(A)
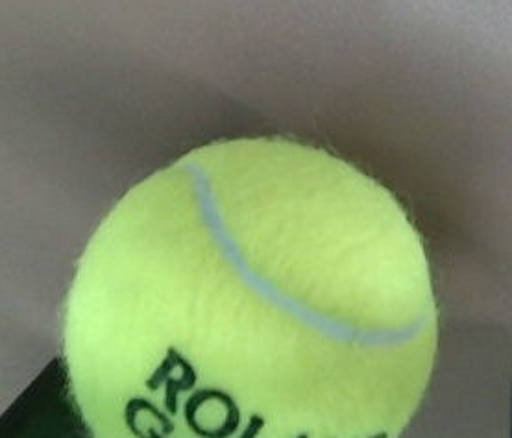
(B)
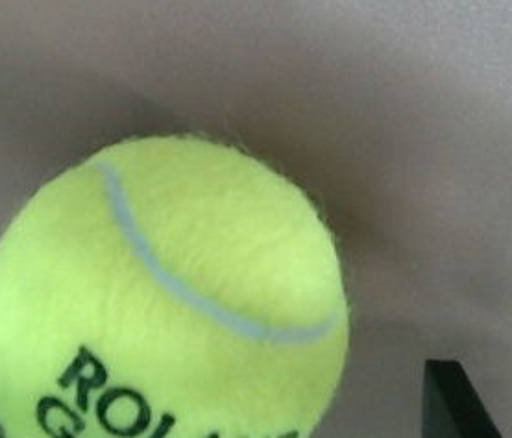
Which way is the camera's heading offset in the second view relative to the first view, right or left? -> right
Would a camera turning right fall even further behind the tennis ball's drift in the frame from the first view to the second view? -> yes
